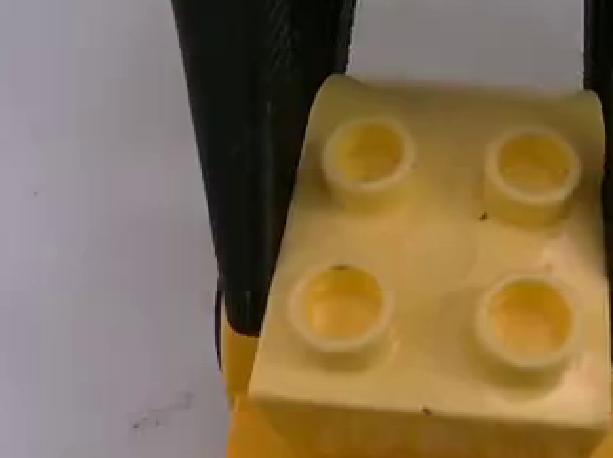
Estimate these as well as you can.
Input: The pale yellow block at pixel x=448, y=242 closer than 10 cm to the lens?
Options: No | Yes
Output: Yes
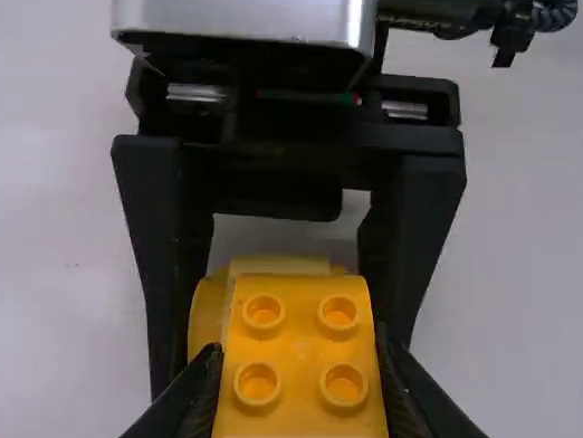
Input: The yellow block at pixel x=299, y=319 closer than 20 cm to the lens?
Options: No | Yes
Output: Yes
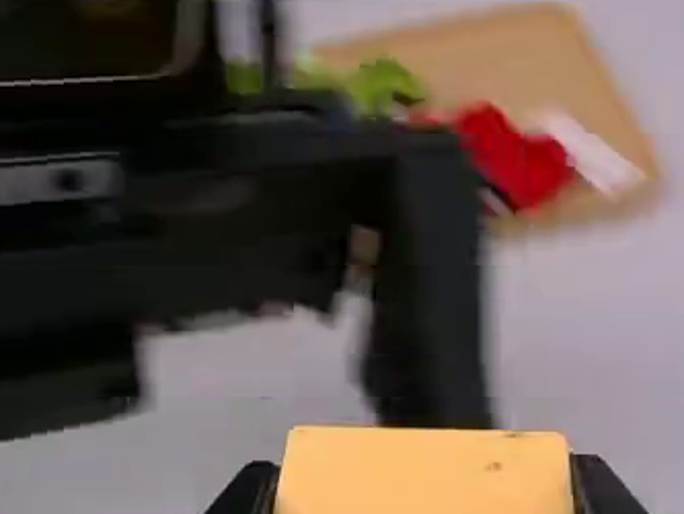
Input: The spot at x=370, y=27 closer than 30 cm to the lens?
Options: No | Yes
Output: No
